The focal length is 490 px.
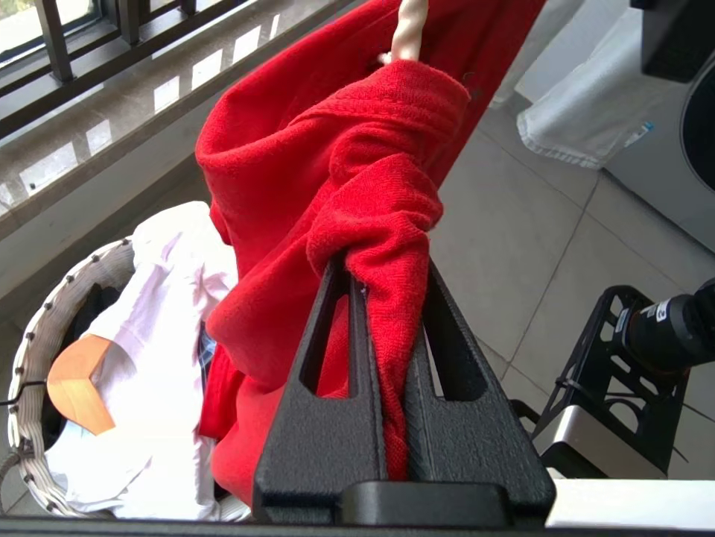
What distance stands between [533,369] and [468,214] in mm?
432

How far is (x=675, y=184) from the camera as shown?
1468 mm

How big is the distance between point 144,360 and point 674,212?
1.590m

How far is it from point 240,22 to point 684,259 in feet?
4.762

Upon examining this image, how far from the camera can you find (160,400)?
21.93 inches

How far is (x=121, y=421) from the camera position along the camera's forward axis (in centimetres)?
53.4

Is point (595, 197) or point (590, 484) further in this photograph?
point (595, 197)

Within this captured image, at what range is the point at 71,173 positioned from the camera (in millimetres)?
703

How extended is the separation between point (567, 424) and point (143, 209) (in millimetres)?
866

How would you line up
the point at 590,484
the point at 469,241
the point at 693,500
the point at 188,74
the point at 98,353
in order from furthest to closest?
1. the point at 469,241
2. the point at 188,74
3. the point at 98,353
4. the point at 590,484
5. the point at 693,500

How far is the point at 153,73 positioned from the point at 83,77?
5.56 inches

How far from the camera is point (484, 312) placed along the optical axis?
1.200 meters

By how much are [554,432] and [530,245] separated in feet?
2.794

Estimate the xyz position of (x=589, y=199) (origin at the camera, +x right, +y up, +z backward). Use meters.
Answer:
(0.711, 0.211, -1.519)

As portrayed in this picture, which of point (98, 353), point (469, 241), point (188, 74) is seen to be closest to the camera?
point (98, 353)

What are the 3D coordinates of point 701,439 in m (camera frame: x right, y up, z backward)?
(0.874, -0.435, -1.255)

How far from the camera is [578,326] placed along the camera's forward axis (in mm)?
1281

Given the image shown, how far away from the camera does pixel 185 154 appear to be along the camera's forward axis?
3.272ft

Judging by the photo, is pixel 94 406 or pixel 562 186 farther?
pixel 562 186

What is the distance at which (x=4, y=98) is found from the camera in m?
0.652

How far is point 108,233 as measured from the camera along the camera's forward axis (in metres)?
0.938

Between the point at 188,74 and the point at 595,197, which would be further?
the point at 595,197

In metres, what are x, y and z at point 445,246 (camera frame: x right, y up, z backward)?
(0.221, 0.055, -1.246)
